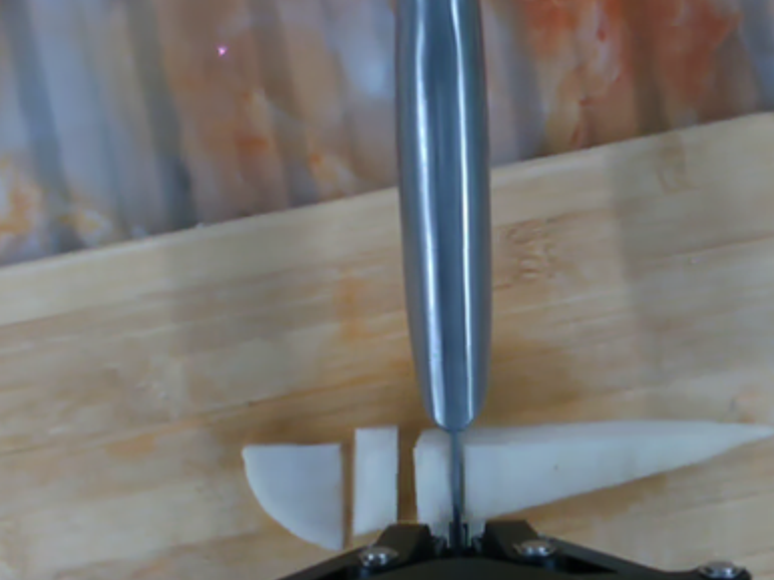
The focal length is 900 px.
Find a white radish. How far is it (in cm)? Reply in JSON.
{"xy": [293, 470], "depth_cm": 28.9}
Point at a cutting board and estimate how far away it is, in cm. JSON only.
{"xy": [49, 390], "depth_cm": 29.4}
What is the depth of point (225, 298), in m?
0.292
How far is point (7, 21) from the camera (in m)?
0.302
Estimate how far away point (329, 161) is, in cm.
30.6
